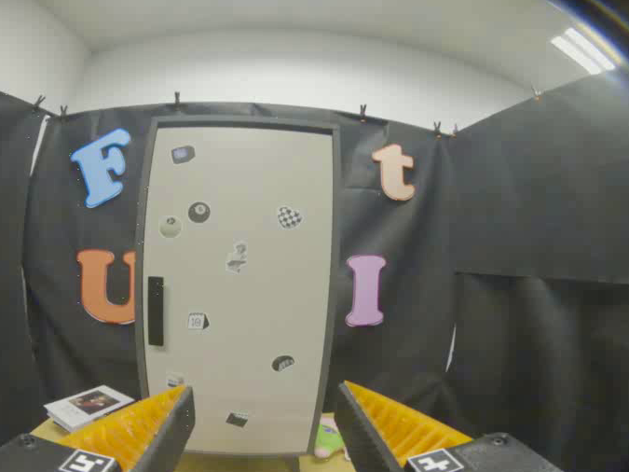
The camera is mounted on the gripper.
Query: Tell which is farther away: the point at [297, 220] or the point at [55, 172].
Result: The point at [55, 172] is more distant.
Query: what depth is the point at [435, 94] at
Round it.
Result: I'd estimate 143 cm.
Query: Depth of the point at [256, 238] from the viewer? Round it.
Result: It's roughly 55 cm from the lens.
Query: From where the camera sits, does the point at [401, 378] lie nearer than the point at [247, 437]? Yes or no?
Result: no
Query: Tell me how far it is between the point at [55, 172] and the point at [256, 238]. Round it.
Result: Approximately 108 cm.
